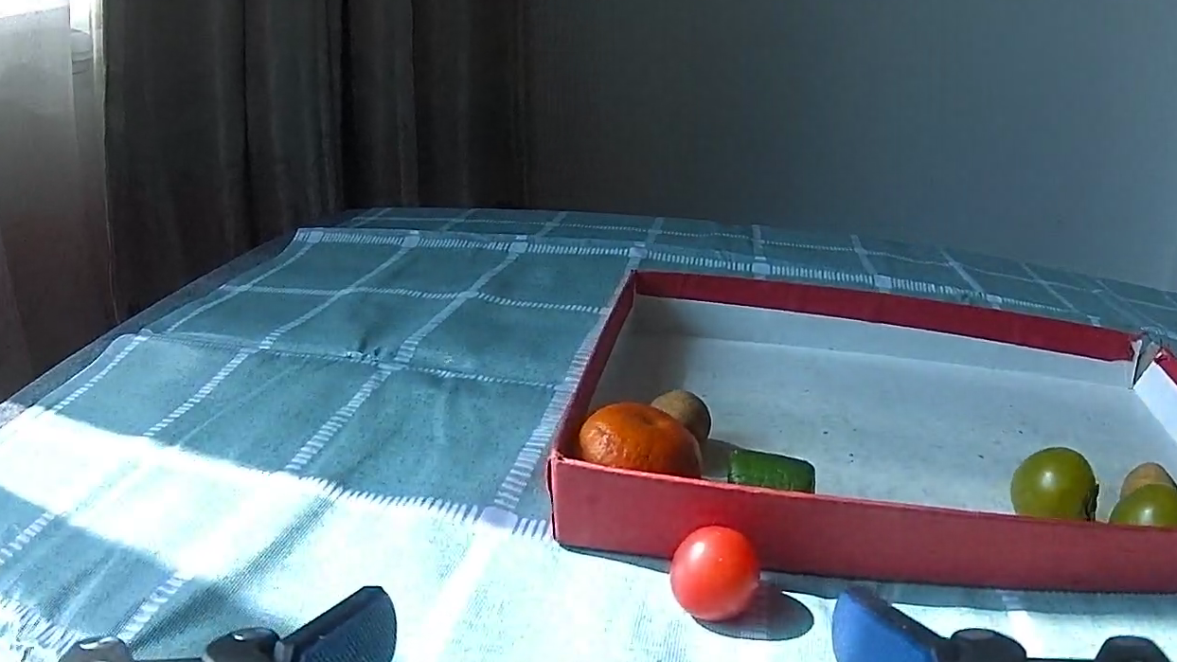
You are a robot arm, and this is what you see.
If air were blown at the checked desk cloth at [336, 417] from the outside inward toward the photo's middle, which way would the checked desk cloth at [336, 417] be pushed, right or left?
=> Right.
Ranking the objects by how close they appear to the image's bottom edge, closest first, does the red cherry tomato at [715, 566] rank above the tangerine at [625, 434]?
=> Yes.
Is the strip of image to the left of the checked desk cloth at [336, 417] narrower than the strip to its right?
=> Yes.
